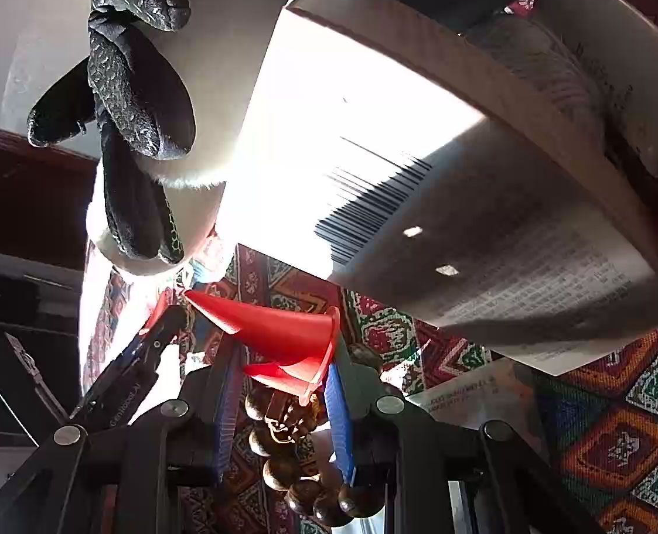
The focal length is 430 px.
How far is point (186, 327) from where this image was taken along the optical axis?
0.257 meters

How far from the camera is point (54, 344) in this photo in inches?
69.71

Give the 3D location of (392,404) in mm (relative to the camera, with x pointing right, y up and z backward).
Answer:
(14, -28, -70)

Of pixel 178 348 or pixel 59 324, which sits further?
pixel 59 324

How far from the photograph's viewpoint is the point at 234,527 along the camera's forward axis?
0.589ft

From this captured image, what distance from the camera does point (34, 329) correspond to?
65.60 inches

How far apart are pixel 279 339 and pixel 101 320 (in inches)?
17.42

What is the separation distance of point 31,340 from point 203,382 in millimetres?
2401

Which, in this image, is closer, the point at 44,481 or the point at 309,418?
the point at 44,481

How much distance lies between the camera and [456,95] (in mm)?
55

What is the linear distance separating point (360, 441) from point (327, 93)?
0.218ft

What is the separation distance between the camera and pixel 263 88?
67mm

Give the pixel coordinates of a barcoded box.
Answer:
(407, 202)

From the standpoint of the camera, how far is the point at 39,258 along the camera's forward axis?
4.389ft

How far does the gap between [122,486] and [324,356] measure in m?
0.059

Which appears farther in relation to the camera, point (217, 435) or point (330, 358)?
point (330, 358)

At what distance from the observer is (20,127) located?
24.47 inches

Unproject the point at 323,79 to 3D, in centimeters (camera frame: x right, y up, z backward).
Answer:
(0.0, 3.5, -6.1)

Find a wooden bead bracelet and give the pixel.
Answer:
[296,472]
